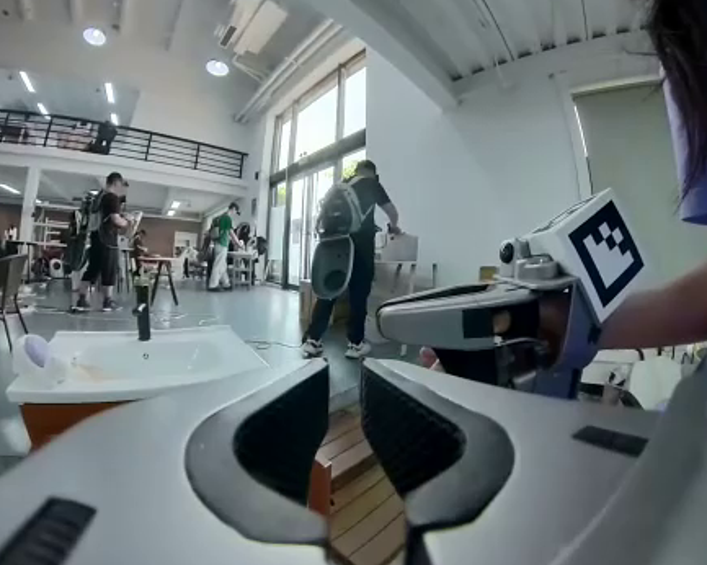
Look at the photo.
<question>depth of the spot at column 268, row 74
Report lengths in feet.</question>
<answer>14.2 ft</answer>
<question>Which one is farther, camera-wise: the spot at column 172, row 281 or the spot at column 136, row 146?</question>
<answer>The spot at column 136, row 146</answer>
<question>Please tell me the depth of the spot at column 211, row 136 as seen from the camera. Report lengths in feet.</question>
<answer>17.2 ft</answer>
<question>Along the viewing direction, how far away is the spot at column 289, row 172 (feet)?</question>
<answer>15.5 ft</answer>
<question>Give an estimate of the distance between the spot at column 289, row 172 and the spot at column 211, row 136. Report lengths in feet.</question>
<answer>9.7 ft</answer>
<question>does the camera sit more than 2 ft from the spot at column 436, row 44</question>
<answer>Yes</answer>
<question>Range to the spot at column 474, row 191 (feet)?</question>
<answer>7.0 ft</answer>
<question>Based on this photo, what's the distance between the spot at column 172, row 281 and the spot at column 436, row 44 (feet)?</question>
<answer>13.6 ft</answer>
